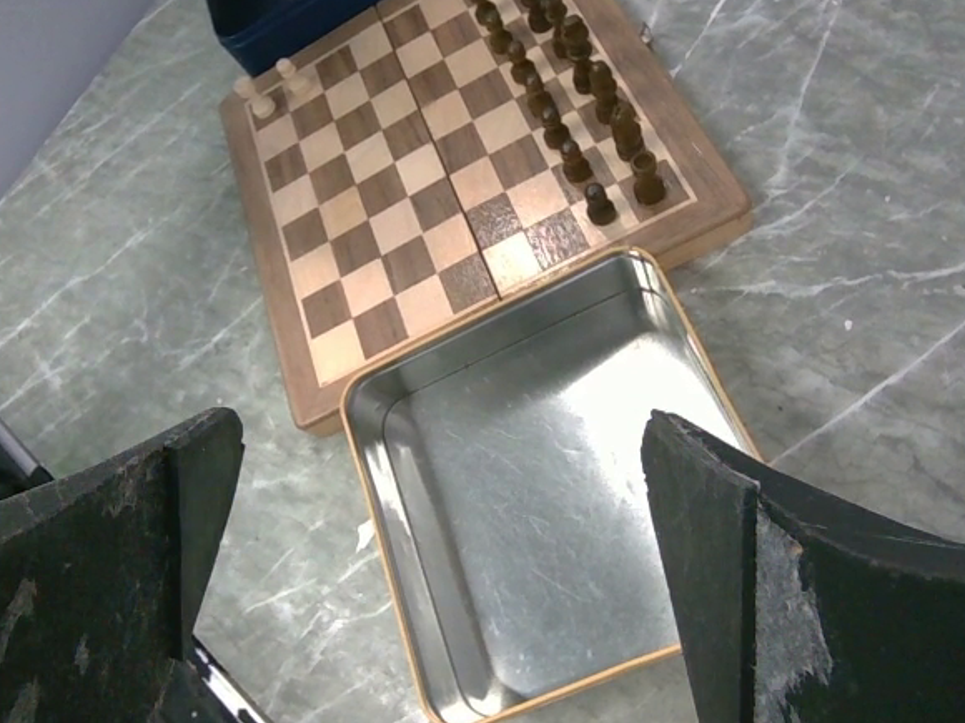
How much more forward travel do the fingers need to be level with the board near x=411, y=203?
Approximately 277 mm.
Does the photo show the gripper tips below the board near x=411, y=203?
Yes.
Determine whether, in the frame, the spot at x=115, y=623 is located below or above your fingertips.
In the frame, the spot at x=115, y=623 is below the fingertips.
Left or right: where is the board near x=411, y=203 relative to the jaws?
Left, that's it.
